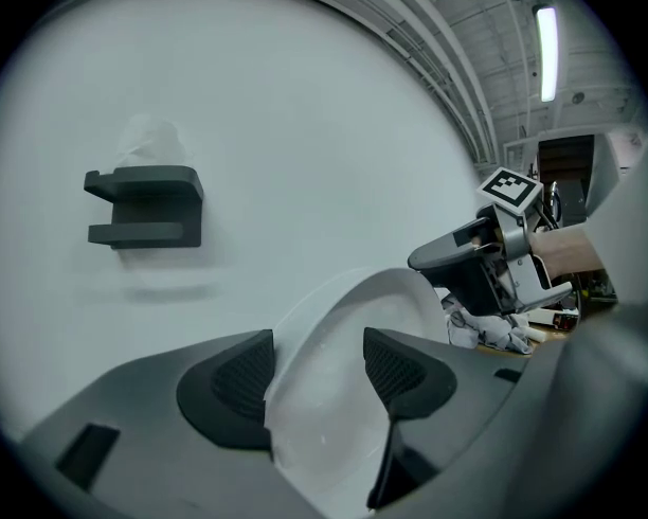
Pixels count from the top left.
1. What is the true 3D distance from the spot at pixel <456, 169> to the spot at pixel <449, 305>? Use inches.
48.5in
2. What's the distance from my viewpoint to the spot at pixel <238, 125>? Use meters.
0.240m
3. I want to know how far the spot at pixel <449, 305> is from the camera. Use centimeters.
66.9cm
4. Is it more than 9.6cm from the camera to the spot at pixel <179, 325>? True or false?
true
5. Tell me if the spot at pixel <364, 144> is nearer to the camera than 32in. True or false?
true
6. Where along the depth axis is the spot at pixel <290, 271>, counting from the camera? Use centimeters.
32.1cm
